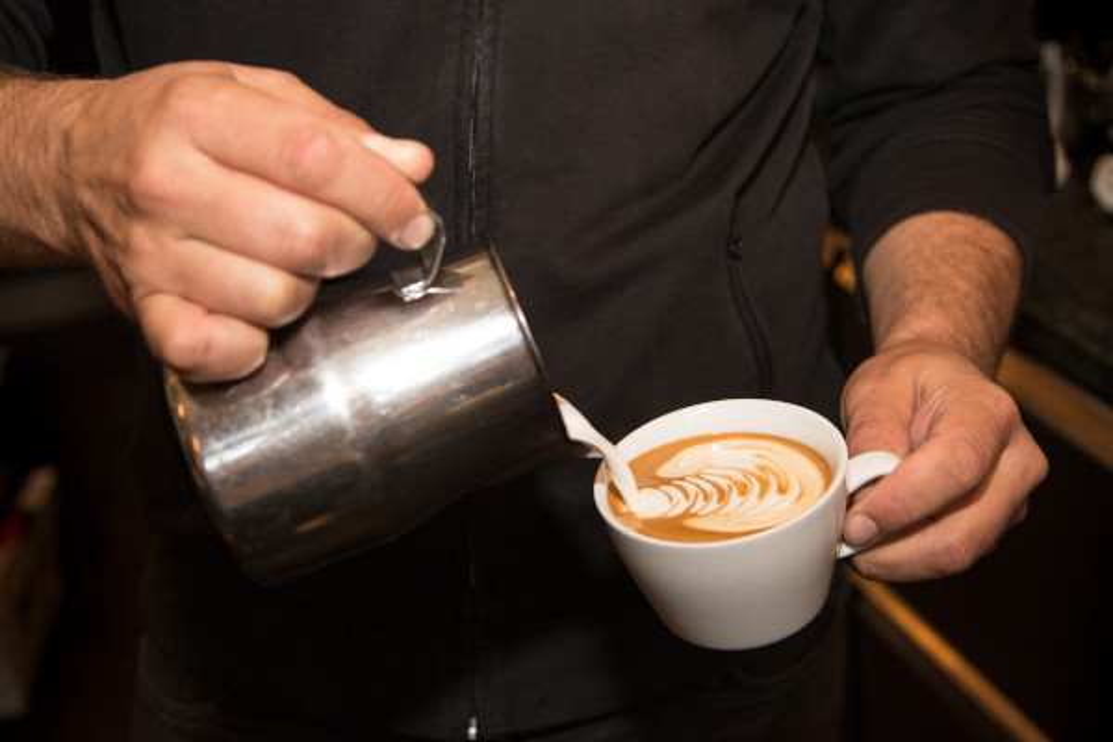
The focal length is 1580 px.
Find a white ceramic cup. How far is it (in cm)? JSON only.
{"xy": [754, 562], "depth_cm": 55.0}
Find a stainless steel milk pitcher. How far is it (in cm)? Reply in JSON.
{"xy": [370, 416], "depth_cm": 50.5}
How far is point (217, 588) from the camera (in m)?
0.645
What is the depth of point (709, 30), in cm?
64.8
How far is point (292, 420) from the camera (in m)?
0.501
